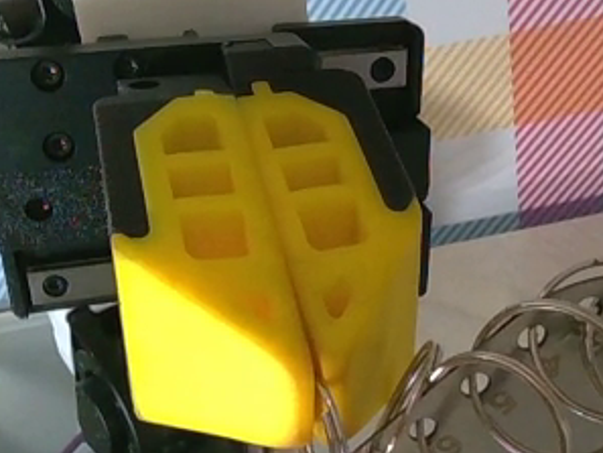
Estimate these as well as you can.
<question>What depth does the camera see pixel <384, 319> at?
a. 0.250m
b. 0.118m
c. 0.056m</question>
<answer>b.</answer>
<question>How far does pixel <206, 419> lie from the point of view of this shot?
a. 0.118m
b. 0.057m
c. 0.244m
d. 0.028m</question>
<answer>a.</answer>
<question>quick q: pixel <496, 66> farther from cam than pixel <88, 82>?
a. No
b. Yes</question>
<answer>b.</answer>
<question>the depth at pixel <512, 202>?
a. 0.448m
b. 0.763m</question>
<answer>b.</answer>
